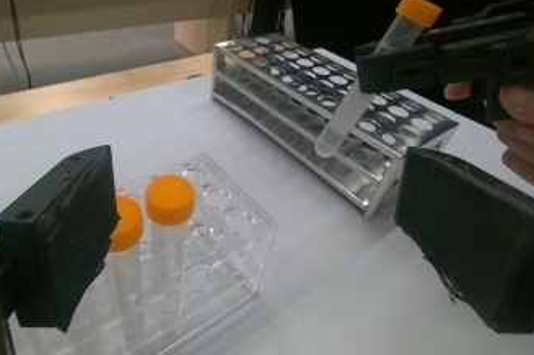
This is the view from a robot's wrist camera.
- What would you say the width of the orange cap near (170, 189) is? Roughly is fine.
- 2 cm
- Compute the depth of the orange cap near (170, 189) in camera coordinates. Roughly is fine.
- 15 cm
